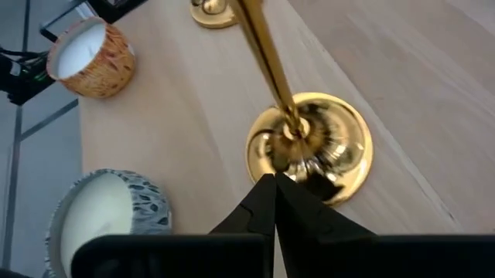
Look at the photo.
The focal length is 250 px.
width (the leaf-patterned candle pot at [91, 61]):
3 in
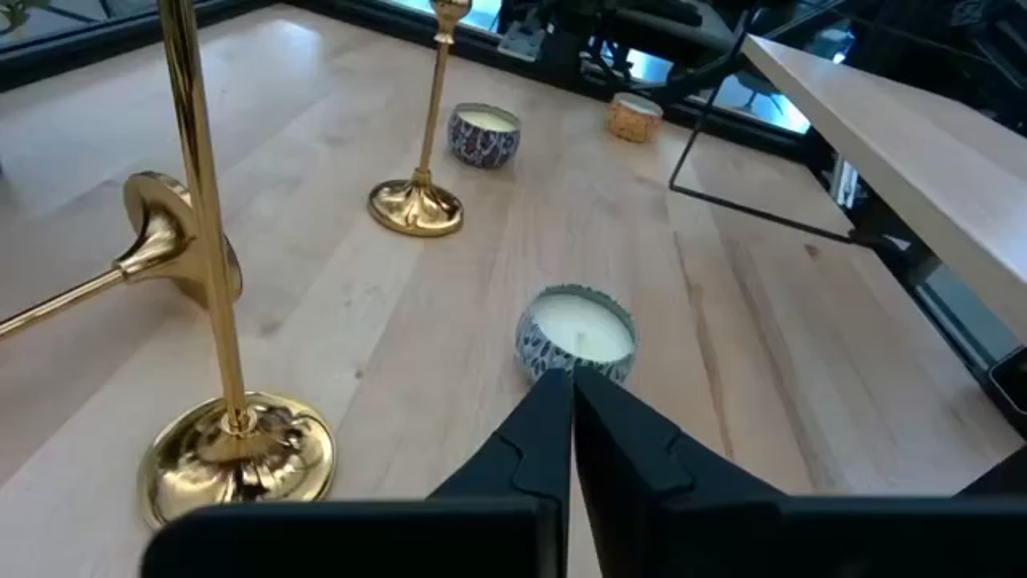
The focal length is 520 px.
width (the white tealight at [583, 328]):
2 in
